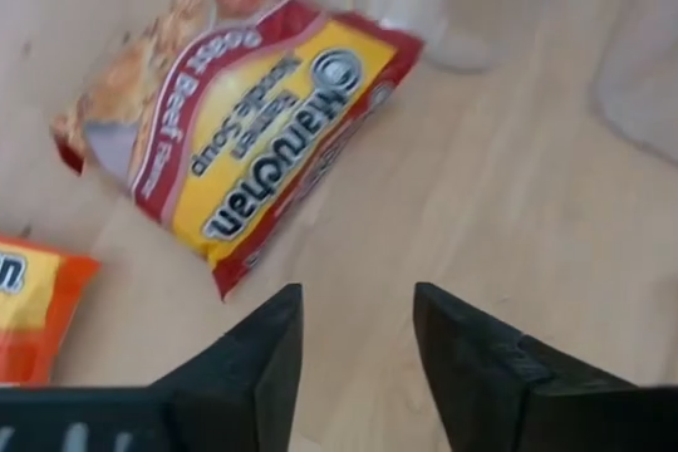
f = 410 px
Figure out whether the orange Maruchan packet seen at (1, 284) lies left or right of the hand. -> left
Would the orange Maruchan packet seen at (1, 284) remain out ahead of the end effector after it moves 3 cm forward? -> yes
